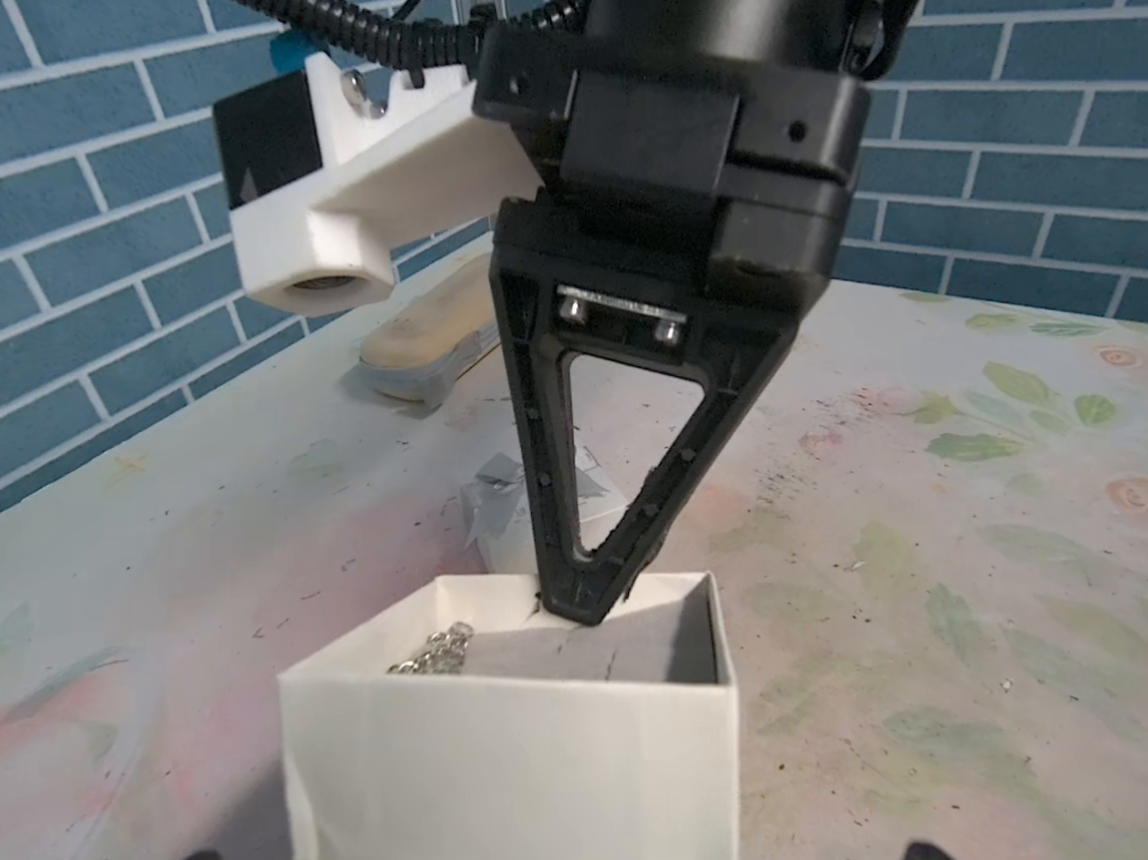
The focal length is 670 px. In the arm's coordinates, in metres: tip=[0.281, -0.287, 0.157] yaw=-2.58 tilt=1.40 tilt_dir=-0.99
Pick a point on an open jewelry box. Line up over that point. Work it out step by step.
Open jewelry box: at (514, 764)
Going straight down, the gripper lands at: (561, 856)
Gap right in the picture ≈ -0.006 m
Gap up in the picture ≈ 0.006 m
Picture right, in the arm's axes = (cos(yaw), sin(yaw)) = (cos(-2.58), sin(-2.58)) = (-0.846, -0.533)
Picture up, in the arm's axes = (-sin(yaw), cos(yaw)) = (0.533, -0.846)
Move = gap right × picture right + gap up × picture up = -0.006 × (-0.846, -0.533) + 0.006 × (0.533, -0.846) = (0.008, -0.002) m
Target = tip + move = (0.281, -0.287) + (0.008, -0.002) = (0.289, -0.289) m
Distance to move = √(0.008² + (-0.002)²) = 0.008 m
Lined up before the move (within 0.02 m)? 0.008 < 0.02, so yes
